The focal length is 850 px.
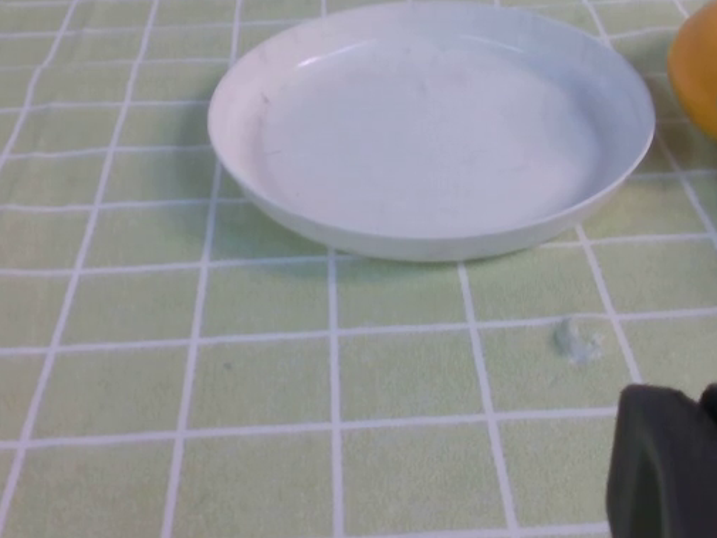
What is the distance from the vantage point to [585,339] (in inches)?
11.36

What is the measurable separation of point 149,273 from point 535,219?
149mm

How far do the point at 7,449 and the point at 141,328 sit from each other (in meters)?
0.06

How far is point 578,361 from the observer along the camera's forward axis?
0.923 ft

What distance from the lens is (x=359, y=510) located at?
0.25 metres

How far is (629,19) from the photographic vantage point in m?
0.45

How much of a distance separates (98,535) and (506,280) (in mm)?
161

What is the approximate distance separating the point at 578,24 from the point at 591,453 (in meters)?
0.27

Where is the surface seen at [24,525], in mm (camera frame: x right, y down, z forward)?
(-96, 74, 247)

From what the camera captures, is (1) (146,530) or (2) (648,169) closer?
(1) (146,530)

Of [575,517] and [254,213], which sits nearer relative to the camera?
[575,517]

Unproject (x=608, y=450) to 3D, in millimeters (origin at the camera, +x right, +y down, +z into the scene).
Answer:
(74, 54, 256)

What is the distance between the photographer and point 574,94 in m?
0.39

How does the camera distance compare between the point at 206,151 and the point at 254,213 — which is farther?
the point at 206,151

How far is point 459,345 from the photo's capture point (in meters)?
0.29

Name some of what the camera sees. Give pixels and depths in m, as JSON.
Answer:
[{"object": "white plate", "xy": [274, 188], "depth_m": 0.353}]

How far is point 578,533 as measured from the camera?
237 millimetres

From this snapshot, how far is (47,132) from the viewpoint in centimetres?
39.9
